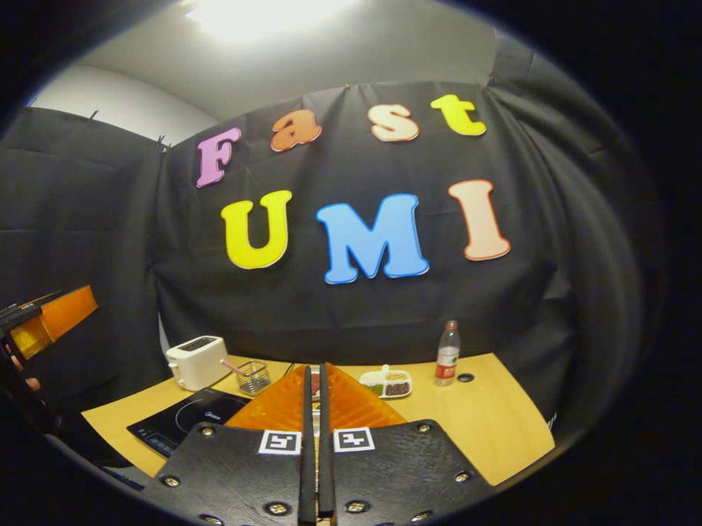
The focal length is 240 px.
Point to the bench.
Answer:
[483,431]

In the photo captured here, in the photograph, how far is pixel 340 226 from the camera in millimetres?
799

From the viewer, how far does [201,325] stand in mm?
894

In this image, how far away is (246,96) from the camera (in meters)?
1.879

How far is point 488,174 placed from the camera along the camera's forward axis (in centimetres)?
71.8

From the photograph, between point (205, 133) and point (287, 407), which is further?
point (205, 133)

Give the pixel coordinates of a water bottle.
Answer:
(447, 353)

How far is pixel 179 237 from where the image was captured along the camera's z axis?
90.7cm

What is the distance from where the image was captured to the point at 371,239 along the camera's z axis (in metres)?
0.781

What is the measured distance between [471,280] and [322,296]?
523 millimetres

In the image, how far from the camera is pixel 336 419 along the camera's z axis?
0.076 meters

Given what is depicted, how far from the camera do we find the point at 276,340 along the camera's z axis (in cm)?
83.9

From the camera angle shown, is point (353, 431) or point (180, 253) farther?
point (180, 253)

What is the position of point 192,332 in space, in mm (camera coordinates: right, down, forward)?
(-768, 393, 917)

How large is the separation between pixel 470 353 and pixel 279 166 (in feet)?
3.630

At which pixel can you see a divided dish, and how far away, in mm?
[387,383], 606 mm

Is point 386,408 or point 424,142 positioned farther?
point 424,142

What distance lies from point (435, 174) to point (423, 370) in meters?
0.759

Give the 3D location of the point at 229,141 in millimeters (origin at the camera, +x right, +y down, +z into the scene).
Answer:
(-574, -708, 910)

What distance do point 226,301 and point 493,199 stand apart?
1.150m
